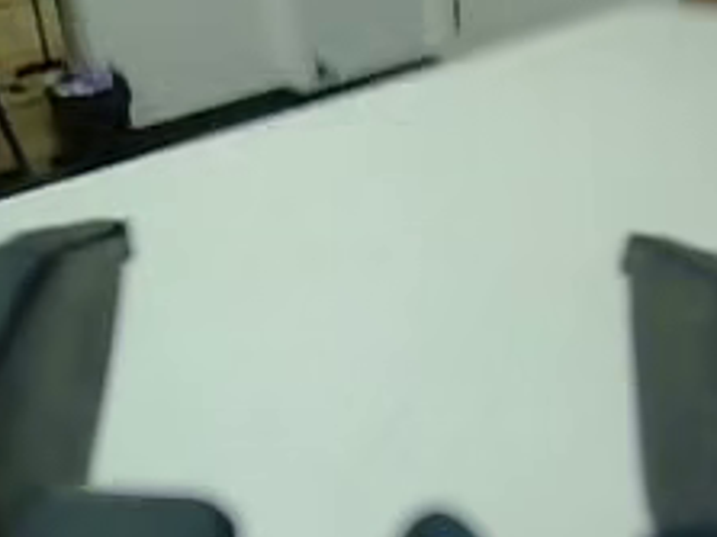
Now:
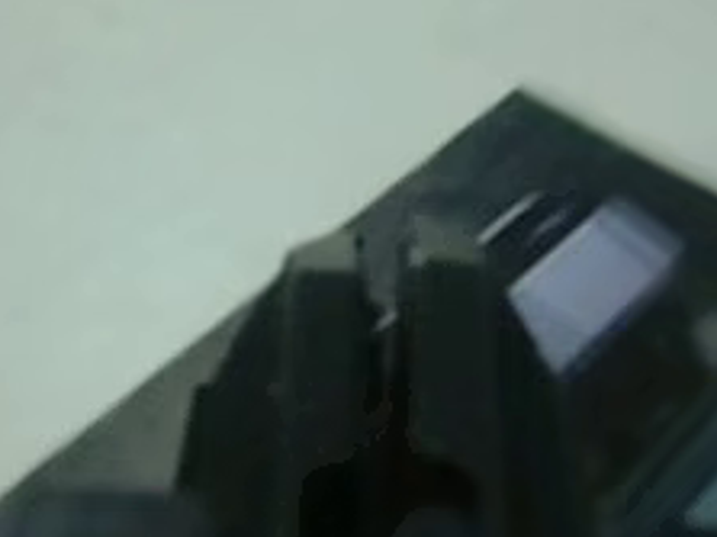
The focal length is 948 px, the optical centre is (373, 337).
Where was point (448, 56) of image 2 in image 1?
out of view
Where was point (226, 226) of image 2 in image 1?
out of view
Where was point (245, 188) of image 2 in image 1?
out of view
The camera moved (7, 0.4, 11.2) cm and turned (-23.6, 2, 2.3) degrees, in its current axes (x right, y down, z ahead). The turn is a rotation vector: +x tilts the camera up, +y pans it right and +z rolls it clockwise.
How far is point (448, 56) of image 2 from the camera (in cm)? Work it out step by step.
Same point in image 1: out of view, so can't triangulate
Depth ≈ 18.8 cm
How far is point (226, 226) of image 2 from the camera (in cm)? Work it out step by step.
Same point in image 1: out of view, so can't triangulate
Depth ≈ 16.7 cm
